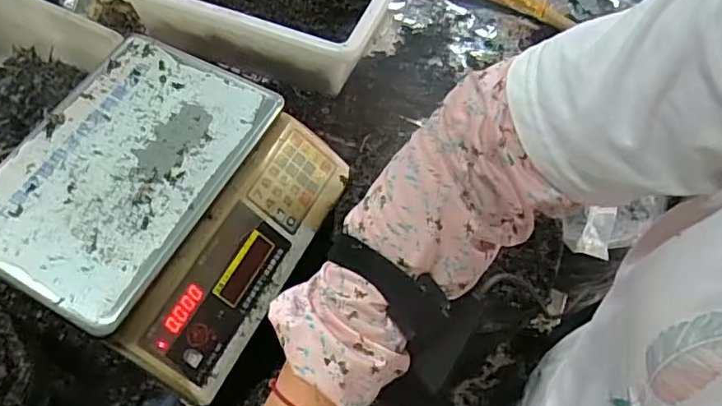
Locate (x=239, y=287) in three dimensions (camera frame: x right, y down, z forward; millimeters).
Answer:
(-135, 93, 629)

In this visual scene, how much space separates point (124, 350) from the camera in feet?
1.815

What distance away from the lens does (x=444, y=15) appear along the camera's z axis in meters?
0.913

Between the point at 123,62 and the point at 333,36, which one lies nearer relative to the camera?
the point at 123,62

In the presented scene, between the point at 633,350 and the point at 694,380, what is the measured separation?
1.65 inches

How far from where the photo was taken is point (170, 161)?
0.617m

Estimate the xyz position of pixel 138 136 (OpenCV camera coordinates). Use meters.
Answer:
(-0.253, -0.075, 0.630)

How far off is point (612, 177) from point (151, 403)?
526 millimetres

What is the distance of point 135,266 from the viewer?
1.825 feet

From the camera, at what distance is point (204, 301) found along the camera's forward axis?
0.606 meters

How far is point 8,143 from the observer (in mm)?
749

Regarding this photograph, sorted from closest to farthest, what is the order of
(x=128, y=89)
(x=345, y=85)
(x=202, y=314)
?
(x=202, y=314) → (x=128, y=89) → (x=345, y=85)

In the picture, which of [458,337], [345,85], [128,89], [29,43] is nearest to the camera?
[458,337]

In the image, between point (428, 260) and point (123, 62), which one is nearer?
point (428, 260)

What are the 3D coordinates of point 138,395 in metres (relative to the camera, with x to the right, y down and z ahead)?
(-0.240, 0.208, 0.612)

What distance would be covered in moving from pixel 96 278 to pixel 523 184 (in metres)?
0.424

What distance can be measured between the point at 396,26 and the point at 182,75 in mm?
376

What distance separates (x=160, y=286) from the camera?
0.579 meters

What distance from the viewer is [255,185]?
2.131ft

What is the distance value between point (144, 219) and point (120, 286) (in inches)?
2.90

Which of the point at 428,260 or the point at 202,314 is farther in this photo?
the point at 202,314

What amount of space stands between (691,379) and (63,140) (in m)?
0.619

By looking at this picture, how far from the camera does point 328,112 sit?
776 mm
